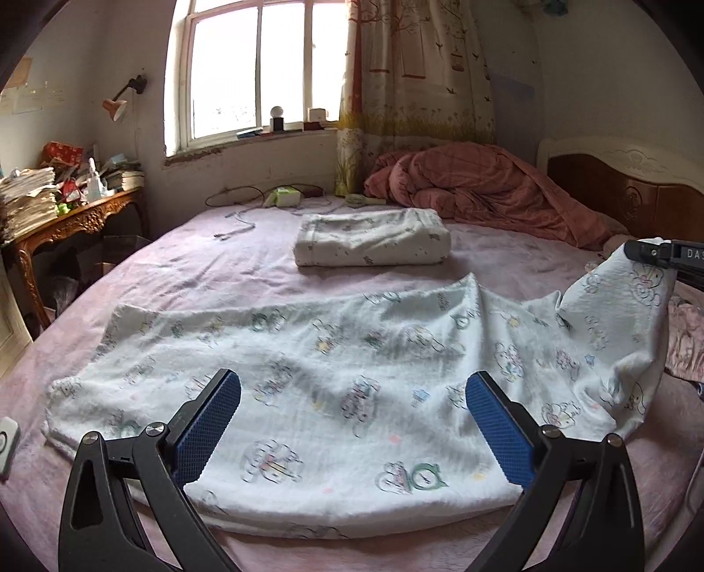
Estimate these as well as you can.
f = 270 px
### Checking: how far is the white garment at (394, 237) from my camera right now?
20.1in

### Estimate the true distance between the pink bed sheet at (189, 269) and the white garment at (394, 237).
17.7in

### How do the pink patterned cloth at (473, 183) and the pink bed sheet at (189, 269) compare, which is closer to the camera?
The pink bed sheet

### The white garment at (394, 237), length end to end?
11.9in

